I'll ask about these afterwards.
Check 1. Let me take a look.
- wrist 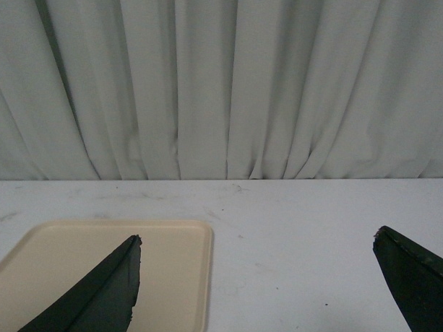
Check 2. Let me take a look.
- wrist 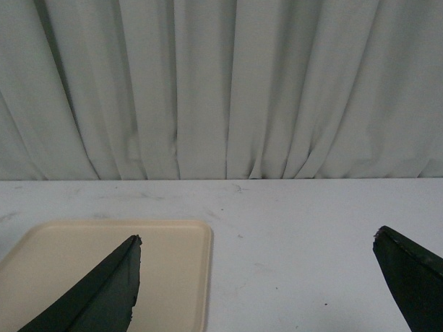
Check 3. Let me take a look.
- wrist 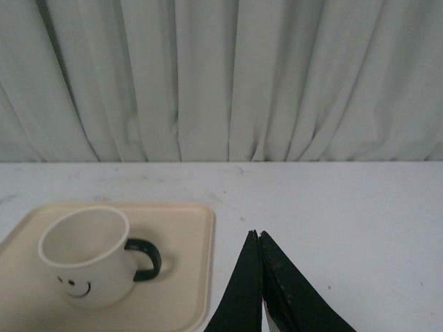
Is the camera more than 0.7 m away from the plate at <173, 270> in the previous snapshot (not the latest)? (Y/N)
N.

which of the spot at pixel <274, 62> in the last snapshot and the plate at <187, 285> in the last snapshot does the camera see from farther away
spot at pixel <274, 62> in the last snapshot

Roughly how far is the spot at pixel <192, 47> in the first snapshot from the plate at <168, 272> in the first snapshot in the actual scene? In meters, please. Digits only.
0.349

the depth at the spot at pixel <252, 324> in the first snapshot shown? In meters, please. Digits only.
0.342

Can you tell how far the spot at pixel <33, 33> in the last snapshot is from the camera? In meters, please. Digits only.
0.451

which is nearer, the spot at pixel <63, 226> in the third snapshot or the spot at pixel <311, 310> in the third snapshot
spot at pixel <311, 310> in the third snapshot

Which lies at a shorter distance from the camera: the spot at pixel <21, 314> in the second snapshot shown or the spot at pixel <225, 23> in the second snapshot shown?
spot at pixel <21, 314> in the second snapshot shown

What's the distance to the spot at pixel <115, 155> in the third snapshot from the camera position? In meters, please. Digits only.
0.616

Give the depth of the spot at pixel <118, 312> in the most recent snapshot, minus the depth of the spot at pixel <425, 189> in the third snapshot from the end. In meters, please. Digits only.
-0.258

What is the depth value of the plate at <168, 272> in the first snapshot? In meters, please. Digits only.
0.408

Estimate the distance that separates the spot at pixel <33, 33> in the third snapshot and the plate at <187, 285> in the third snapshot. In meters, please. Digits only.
0.448

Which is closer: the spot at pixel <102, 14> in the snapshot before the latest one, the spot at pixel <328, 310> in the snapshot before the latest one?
spot at pixel <328, 310> in the snapshot before the latest one

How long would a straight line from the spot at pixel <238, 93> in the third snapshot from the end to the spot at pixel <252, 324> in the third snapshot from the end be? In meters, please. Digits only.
0.354

